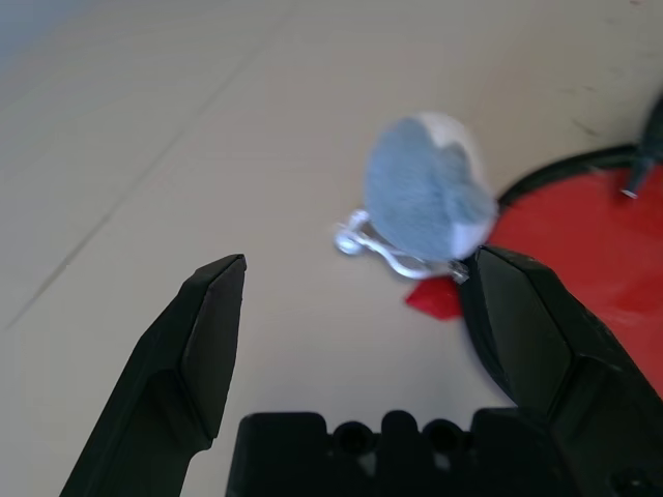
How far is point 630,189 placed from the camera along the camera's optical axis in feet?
0.763

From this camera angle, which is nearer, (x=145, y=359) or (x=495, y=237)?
(x=145, y=359)

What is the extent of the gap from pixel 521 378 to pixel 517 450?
0.039 metres

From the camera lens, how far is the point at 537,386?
0.089 metres

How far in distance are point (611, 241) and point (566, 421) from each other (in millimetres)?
178

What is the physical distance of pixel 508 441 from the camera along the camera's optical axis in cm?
6.1

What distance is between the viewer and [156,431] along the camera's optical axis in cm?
7.8

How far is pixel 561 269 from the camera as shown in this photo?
21.9 cm

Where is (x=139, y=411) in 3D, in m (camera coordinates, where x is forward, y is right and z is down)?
(0.073, -0.034, 0.029)

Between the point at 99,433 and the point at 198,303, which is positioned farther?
the point at 198,303

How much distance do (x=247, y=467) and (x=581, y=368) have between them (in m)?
0.063

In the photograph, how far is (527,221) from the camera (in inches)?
9.49

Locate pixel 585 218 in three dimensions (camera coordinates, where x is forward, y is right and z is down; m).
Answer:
(0.232, 0.145, -0.018)

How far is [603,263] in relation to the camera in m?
0.215

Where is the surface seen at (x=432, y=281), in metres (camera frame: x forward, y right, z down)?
(0.236, 0.058, 0.017)

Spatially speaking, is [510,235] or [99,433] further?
[510,235]

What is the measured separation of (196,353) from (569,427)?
3.05 inches

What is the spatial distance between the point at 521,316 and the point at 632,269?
0.156m

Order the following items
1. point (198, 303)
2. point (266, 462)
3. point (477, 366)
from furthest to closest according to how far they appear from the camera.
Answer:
point (477, 366), point (198, 303), point (266, 462)

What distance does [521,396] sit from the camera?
0.313 ft

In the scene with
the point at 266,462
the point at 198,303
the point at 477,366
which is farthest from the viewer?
the point at 477,366

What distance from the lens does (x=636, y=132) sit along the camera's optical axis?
276 mm

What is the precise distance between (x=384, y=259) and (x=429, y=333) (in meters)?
0.057
